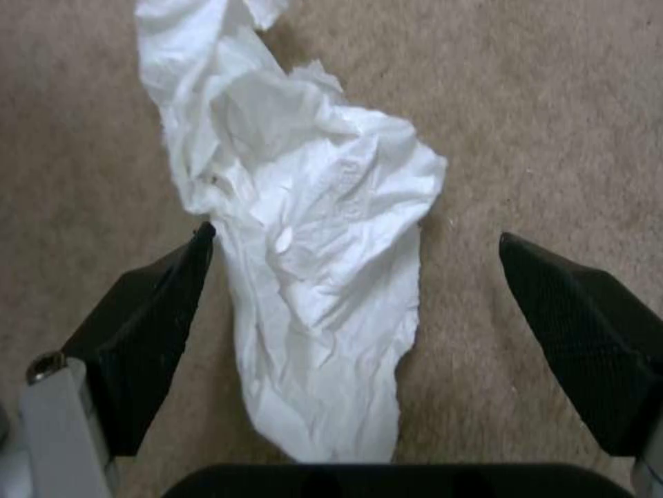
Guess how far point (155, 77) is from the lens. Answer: Looks like 12.2 centimetres.
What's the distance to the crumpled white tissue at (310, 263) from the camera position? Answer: 11.6 centimetres or so.
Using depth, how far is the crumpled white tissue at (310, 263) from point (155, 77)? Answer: Around 7.7 centimetres.
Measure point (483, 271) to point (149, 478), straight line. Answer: Estimated: 13.8 centimetres.
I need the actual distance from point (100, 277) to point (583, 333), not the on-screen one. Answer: That's roughly 16.2 centimetres.
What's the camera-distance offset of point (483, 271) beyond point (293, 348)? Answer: by 2.9 centimetres
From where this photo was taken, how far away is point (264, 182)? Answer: I'd say 12.5 centimetres.
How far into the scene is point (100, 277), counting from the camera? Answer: 13.1 centimetres, roughly.
